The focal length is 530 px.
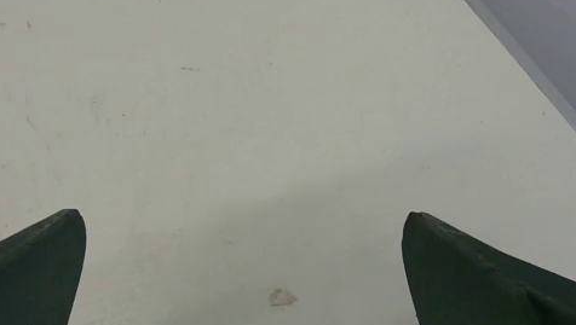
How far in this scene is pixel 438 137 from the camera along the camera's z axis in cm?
28.4

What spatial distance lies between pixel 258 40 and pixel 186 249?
138 millimetres

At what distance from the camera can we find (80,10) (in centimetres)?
31.9

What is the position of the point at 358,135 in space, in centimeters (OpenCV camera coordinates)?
(3.7, -1.4, 28.1)

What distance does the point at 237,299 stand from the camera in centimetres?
23.0

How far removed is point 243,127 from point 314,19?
9.3 cm

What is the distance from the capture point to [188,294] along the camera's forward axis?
0.230 meters

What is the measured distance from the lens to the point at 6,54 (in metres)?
0.296

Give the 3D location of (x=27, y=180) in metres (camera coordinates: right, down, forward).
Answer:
(-0.130, 0.009, 0.254)

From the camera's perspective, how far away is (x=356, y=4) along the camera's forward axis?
0.336m

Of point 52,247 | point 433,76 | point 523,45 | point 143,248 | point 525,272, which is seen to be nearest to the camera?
point 525,272

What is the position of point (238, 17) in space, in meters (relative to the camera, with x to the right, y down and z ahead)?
(-0.031, -0.090, 0.324)

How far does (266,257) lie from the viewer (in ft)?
0.791

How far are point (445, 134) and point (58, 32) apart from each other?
0.765ft

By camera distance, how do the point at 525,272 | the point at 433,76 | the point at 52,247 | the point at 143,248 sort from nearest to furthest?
the point at 525,272, the point at 52,247, the point at 143,248, the point at 433,76

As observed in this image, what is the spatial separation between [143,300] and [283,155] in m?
0.099

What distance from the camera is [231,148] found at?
0.272m

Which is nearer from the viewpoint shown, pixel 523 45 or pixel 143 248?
pixel 143 248

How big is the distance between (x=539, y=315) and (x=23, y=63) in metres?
0.297

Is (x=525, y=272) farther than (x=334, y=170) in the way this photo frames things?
No

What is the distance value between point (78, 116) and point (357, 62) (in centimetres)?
16.0

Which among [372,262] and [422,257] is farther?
[372,262]

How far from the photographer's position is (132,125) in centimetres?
27.6
